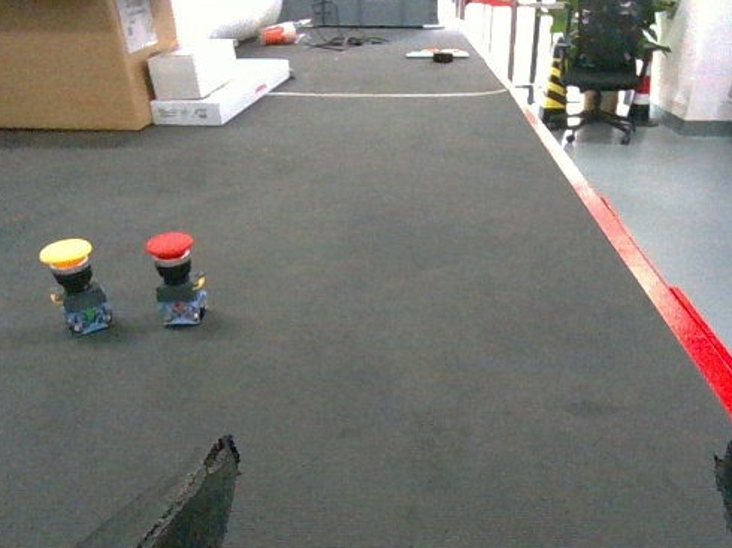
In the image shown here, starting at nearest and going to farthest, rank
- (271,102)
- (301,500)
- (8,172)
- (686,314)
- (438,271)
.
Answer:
(301,500) → (686,314) → (438,271) → (8,172) → (271,102)

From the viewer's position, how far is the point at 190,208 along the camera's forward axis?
83.4 cm

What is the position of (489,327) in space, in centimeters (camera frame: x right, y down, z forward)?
(11.1, 4.9, 53.6)

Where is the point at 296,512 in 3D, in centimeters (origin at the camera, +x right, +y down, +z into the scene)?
(-4.2, 14.4, 35.7)

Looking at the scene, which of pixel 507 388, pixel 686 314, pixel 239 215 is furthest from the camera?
pixel 239 215

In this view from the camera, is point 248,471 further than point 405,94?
No

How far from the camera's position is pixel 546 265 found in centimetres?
65.4

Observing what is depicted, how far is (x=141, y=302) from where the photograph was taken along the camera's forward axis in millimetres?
596

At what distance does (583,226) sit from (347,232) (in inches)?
11.74

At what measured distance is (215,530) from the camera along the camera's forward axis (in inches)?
3.66

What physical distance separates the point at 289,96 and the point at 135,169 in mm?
580

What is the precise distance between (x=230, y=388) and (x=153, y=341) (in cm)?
10.7

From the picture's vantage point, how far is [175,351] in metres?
0.517

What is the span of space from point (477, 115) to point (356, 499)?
1050 millimetres

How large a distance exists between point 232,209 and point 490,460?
0.551m

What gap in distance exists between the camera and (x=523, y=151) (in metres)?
1.039

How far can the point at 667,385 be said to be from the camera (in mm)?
447

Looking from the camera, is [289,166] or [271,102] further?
[271,102]

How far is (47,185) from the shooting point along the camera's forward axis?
0.929 m

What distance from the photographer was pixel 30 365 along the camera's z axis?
20.00 inches

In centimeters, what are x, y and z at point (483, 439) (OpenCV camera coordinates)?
(8.1, 11.5, 40.3)

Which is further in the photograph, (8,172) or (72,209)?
(8,172)

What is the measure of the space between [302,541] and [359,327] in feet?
0.757
